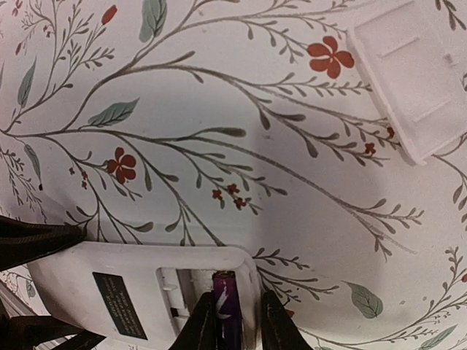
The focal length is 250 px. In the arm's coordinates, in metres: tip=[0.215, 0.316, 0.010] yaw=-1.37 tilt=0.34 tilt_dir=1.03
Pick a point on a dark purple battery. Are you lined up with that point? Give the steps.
Dark purple battery: pixel (228, 306)
Spot straight below the gripper: (238, 301)
Offset right in the image ≈ 0.000 m
Offset up in the image ≈ 0.008 m, after correcting for the viewing angle (in raw pixels, the point is below the landing spot)
Image right, in the arm's axes = (cos(yaw), sin(yaw)) = (cos(-1.37), sin(-1.37)) = (0.199, -0.980)
Image up, in the arm's axes = (-sin(yaw), cos(yaw)) = (0.980, 0.199)
Move = offset right × image right + offset up × image up = 0.000 × (0.199, -0.980) + 0.008 × (0.980, 0.199) = (0.008, 0.002) m
Goal = tip + move = (0.215, 0.316) + (0.008, 0.002) = (0.223, 0.318) m
Length of the move = √(0.008² + 0.002²) = 0.008 m
Lined up (within 0.02 m)? 0.008 < 0.02, so yes
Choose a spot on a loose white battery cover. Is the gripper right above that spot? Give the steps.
Loose white battery cover: pixel (412, 73)
Spot straight below the gripper: (238, 301)
Offset right in the image ≈ 0.060 m
Offset up in the image ≈ 0.089 m
Image right, in the arm's axes = (cos(yaw), sin(yaw)) = (cos(-1.37), sin(-1.37)) = (0.199, -0.980)
Image up, in the arm's axes = (-sin(yaw), cos(yaw)) = (0.980, 0.199)
Move = offset right × image right + offset up × image up = 0.060 × (0.199, -0.980) + 0.089 × (0.980, 0.199) = (0.099, -0.041) m
Goal = tip + move = (0.215, 0.316) + (0.099, -0.041) = (0.314, 0.275) m
Length of the move = √(0.099² + (-0.041)²) = 0.107 m
Lined up (within 0.02 m)? 0.107 ≥ 0.02, so no
